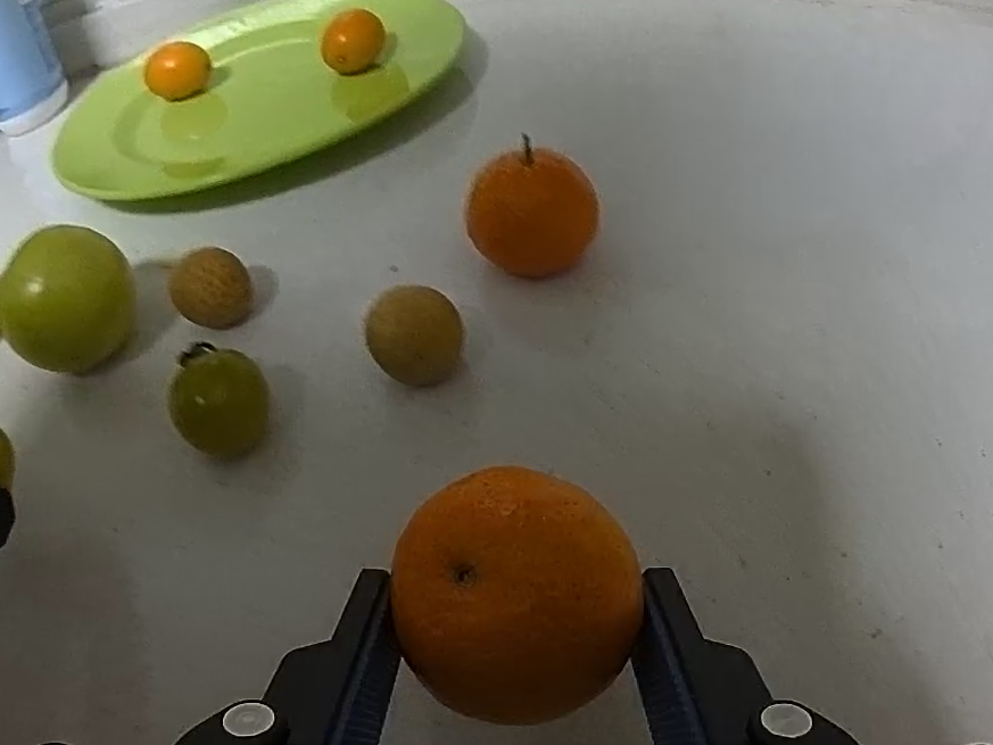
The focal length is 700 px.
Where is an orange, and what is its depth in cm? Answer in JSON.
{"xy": [514, 572], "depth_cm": 9.9}
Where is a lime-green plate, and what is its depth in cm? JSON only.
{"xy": [274, 106], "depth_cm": 31.1}
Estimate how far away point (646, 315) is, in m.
0.211
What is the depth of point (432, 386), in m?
0.199
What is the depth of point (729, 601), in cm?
15.3
